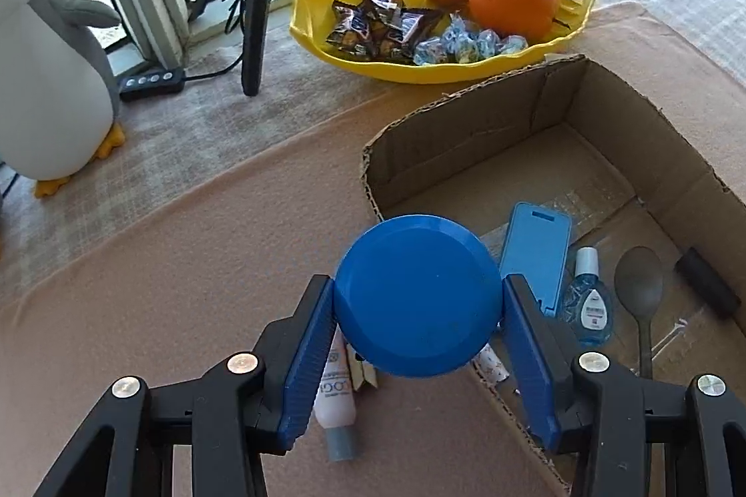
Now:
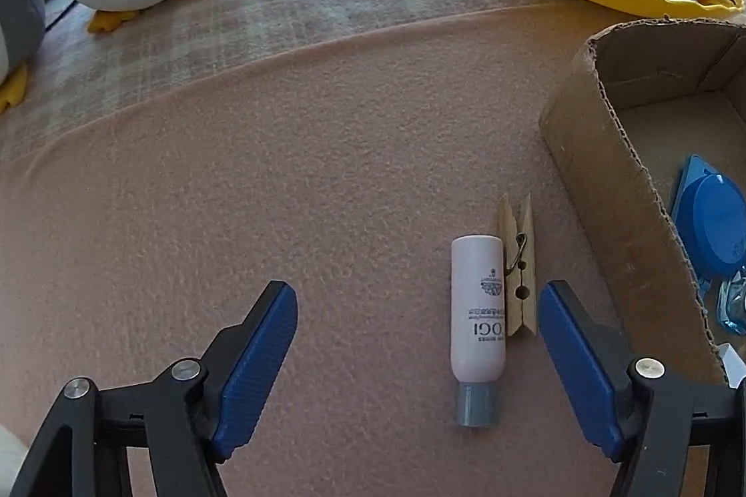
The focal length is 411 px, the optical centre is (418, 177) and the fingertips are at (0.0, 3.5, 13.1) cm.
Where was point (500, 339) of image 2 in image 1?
[346, 393]
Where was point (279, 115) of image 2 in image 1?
[178, 250]
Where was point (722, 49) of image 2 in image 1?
[537, 90]
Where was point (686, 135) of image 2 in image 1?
[525, 179]
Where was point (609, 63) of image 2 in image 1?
[405, 152]
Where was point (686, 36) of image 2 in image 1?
[483, 98]
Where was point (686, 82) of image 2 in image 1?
[516, 129]
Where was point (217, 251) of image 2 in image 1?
[153, 358]
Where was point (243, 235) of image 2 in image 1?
[167, 344]
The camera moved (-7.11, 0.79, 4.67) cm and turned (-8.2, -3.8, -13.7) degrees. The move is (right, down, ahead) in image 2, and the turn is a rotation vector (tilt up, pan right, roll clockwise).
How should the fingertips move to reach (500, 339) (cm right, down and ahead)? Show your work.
Match in image 1: (346, 393)
Lens distortion: too large to triangulate
Estimated depth: about 13.6 cm
Right of the camera: about 2.9 cm
Down from the camera: about 5.7 cm
Offset = (right, down, depth) - fingertips = (2.9, 5.7, 13.6) - (0.0, 3.5, 13.1) = (2.9, 2.2, 0.5) cm
Would closing now pinch that exact spot? no
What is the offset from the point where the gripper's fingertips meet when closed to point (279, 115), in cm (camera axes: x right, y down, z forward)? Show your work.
Match in image 1: (178, 250)
Lens distortion: too large to triangulate
Estimated depth: about 18.6 cm
Right of the camera: about -6.6 cm
Down from the camera: about -3.0 cm
Offset = (right, down, depth) - fingertips = (-6.6, -3.0, 18.6) - (0.0, 3.5, 13.1) = (-6.6, -6.5, 5.5) cm
Would closing now pinch that exact spot? no
